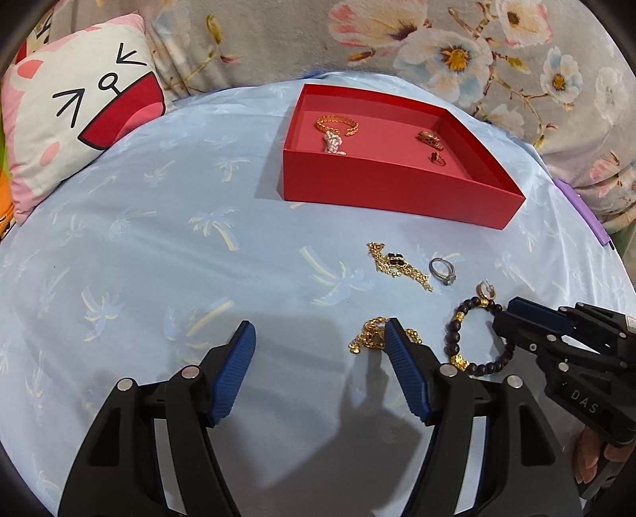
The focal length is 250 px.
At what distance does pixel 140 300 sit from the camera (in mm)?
125

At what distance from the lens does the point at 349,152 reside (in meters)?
0.266

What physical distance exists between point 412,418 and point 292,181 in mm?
180

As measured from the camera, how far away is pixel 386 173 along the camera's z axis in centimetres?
17.5

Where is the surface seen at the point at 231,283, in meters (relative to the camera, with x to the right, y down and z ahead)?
(-0.053, 0.015, 0.143)

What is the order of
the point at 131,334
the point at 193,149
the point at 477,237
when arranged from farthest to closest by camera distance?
the point at 193,149, the point at 477,237, the point at 131,334

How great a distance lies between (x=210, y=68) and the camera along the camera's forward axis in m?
0.350

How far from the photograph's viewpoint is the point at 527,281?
17.0cm

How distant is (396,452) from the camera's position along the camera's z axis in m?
0.087

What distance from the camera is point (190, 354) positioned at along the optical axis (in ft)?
0.363

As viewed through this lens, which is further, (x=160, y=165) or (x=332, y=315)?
(x=160, y=165)

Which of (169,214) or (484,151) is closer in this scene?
(169,214)

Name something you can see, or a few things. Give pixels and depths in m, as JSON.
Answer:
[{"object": "blue cloth", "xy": [167, 247], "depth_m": 0.155}, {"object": "red box", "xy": [398, 191], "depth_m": 0.188}]

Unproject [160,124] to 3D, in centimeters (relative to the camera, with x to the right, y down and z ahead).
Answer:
(-24.7, -21.0, 28.3)

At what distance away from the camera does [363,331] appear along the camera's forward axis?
5.14 inches

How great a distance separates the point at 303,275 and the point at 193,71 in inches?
20.13

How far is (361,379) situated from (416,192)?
0.151 metres

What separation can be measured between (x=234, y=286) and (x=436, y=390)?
121mm
